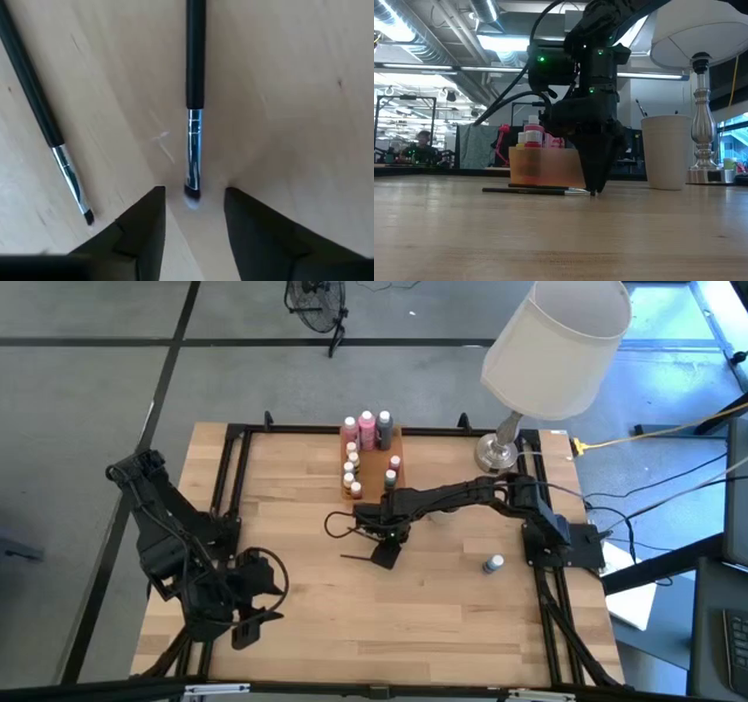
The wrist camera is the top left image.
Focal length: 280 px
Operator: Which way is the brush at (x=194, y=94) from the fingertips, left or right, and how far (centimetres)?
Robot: left by 0.4
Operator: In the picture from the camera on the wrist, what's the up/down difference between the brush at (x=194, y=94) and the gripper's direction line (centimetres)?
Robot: up by 4.2
